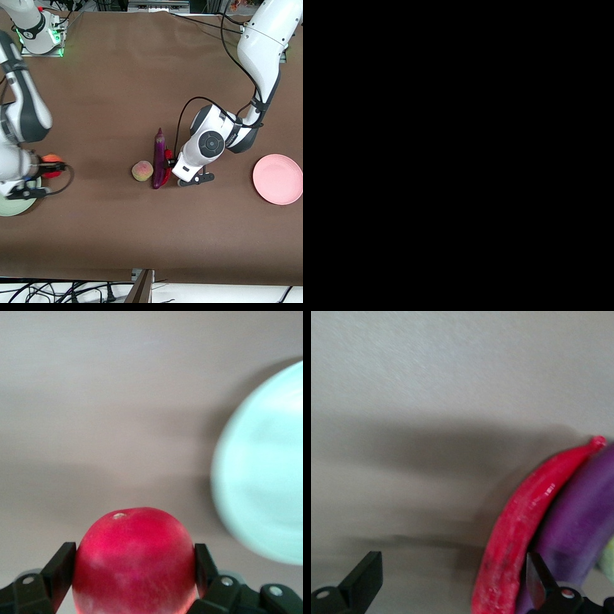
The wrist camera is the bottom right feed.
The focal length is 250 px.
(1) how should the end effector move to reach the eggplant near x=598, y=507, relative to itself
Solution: 0.082 m right; 0.041 m up; 0.024 m back.
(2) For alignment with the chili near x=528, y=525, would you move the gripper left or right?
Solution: Right.
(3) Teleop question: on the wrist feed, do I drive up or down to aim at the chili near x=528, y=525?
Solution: Up.
